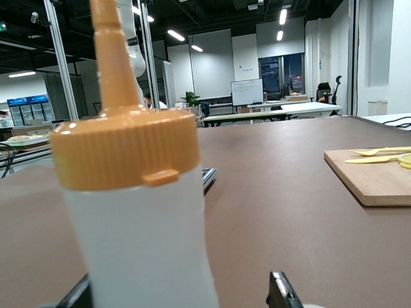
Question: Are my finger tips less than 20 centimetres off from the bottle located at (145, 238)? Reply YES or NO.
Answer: YES

